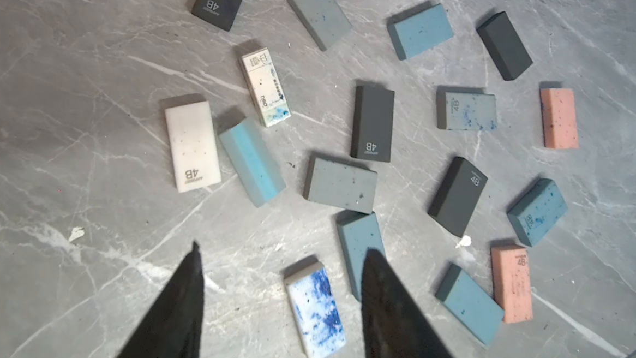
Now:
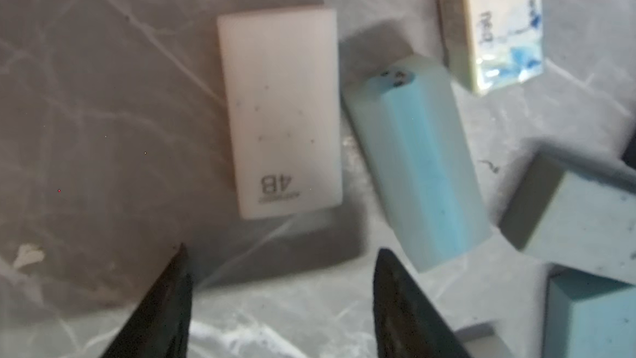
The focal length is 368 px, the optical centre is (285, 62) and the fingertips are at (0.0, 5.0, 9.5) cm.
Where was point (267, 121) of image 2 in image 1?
[186, 146]
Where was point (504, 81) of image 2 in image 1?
[276, 120]
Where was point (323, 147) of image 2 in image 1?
[209, 155]
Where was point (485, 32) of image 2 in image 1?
[264, 103]
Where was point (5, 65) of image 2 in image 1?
[78, 139]
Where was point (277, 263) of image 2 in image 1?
[197, 226]
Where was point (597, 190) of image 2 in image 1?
[331, 164]
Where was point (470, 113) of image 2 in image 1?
[275, 140]
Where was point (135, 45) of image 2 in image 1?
[131, 125]
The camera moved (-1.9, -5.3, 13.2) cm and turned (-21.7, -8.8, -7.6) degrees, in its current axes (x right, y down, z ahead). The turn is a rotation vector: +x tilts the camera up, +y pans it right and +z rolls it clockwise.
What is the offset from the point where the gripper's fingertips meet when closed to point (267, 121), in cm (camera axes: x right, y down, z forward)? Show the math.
In image 1: (186, 146)
Lens distortion: small
Without the rotation = (186, 146) rotated by (21.7, 8.8, 7.6) degrees = (245, -5)
Disparity in y = -5 - 121 = -126 px
Pixels from centre = -5 - 62 = -67 px
Depth = (focal length * move down - pixels from centre * move ahead) / disparity = (368 * (-5.3) - (-67) * 13.2) / (-126) = (-1950.4 - (-884.4)) / (-126) = -1066 / (-126) = 8.5 cm
Right of the camera = (x - centre x) * depth / focal length = (267 - 285) * 8.5 / 368 = -0.4 cm
Down from the camera = (y - centre y) * depth / focal length = (121 - 62) * 8.5 / 368 = 1.4 cm
Offset = (right, down, depth) - fingertips = (-0.4, 1.4, 8.5) - (0.0, 5.0, 9.5) = (-0.4, -3.6, -1.0) cm
Is that point where the fingertips would close? no
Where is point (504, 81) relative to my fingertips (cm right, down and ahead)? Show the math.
In image 1: (276, 120)
Lens distortion: small
Without the rotation = (276, 120) rotated by (21.7, 8.8, 7.6) degrees = (335, -19)
Disparity in x = 335 - 504 = -169 px
Pixels from centre = 335 - 285 = 50 px
Depth = (focal length * move right - pixels from centre * move ahead) / disparity = (368 * (-1.9) - 50 * 13.2) / (-169) = (-699.2 - 660) / (-169) = -1359.2 / (-169) = 8.0 cm
Right of the camera = (x - centre x) * depth / focal length = (504 - 285) * 8.0 / 368 = 4.8 cm
Down from the camera = (y - centre y) * depth / focal length = (81 - 62) * 8.0 / 368 = 0.4 cm
Offset = (right, down, depth) - fingertips = (4.8, 0.4, 8.0) - (0.0, 5.0, 9.5) = (4.8, -4.6, -1.5) cm
Is that point where the fingertips would close? no
